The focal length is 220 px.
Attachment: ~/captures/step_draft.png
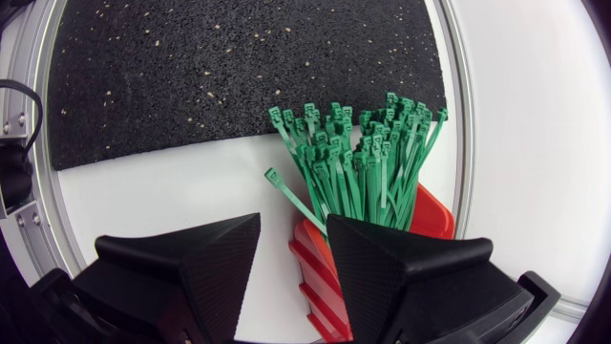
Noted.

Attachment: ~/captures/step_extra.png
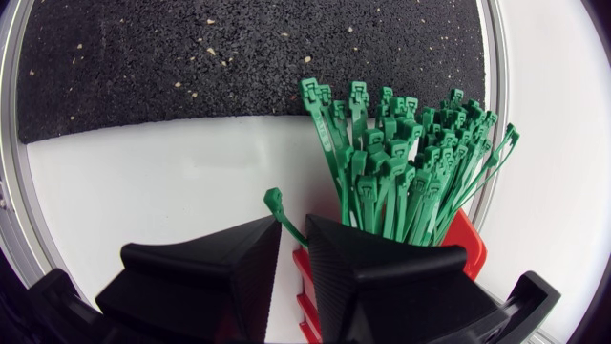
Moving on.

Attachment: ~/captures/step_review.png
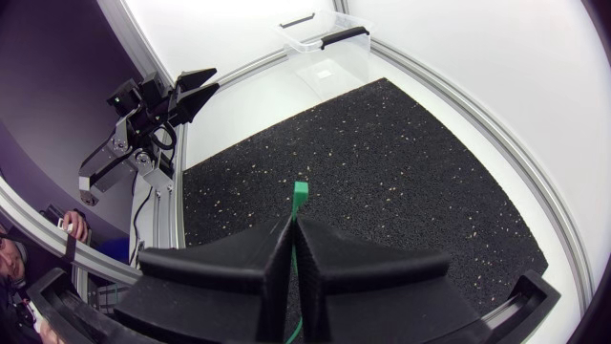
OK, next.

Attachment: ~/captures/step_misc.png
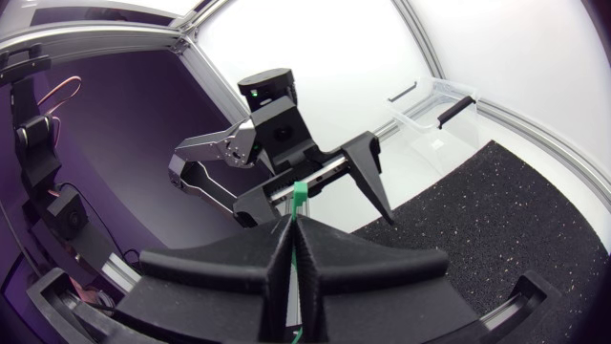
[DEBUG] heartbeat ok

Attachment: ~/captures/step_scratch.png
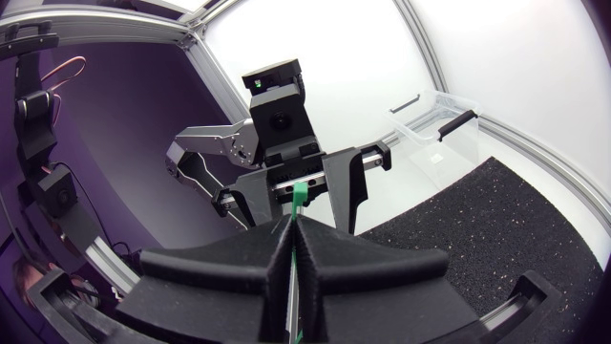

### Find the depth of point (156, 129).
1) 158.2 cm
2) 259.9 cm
1

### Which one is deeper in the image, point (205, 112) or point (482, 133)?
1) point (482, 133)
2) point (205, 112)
2

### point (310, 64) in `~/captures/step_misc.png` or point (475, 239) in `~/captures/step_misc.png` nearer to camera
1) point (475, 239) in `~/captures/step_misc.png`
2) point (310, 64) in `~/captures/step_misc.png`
1

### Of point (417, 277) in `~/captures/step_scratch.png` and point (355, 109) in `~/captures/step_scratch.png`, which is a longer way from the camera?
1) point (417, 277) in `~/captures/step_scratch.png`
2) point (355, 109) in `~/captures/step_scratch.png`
2

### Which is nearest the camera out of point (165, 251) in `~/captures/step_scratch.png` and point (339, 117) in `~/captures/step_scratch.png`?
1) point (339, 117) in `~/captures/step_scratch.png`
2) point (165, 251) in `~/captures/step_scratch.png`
2

